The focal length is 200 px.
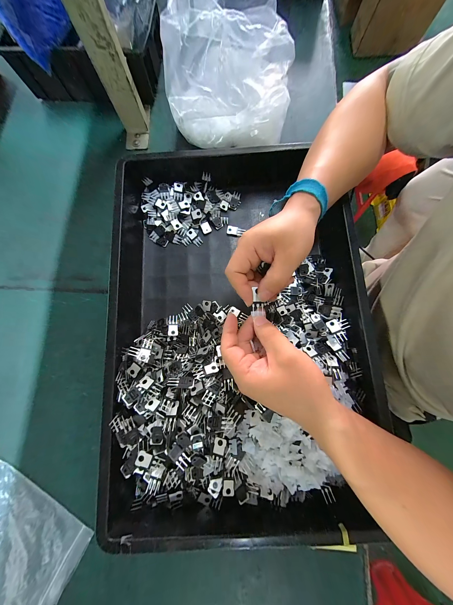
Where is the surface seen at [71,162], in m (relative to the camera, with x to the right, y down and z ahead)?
(-0.324, -0.293, 0.408)

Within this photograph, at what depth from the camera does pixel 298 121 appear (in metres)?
0.438

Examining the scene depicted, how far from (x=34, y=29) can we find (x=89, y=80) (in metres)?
0.084

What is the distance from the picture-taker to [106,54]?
0.312 metres

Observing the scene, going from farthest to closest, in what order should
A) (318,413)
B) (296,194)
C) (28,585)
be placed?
1. (28,585)
2. (296,194)
3. (318,413)

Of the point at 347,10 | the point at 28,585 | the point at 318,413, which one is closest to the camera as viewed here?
the point at 318,413

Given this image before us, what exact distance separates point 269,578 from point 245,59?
0.721 meters

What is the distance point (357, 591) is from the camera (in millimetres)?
276

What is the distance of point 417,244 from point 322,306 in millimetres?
137

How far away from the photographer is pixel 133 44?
38.8cm

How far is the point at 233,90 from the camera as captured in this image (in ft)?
0.880

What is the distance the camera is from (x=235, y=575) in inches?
11.22

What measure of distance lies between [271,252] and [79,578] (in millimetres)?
530

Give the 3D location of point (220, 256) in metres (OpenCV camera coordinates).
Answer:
(-0.012, -0.086, 0.367)

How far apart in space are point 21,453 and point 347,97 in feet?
2.360

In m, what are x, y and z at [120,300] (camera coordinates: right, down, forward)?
(-0.191, -0.003, 0.351)

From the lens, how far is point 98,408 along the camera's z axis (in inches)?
12.67

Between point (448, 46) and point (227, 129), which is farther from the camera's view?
point (227, 129)

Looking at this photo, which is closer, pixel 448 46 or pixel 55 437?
pixel 448 46

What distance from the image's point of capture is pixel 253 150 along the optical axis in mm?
326

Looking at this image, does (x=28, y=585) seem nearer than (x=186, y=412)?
No

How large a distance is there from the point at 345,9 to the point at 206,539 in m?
2.913

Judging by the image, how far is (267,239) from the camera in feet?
0.668
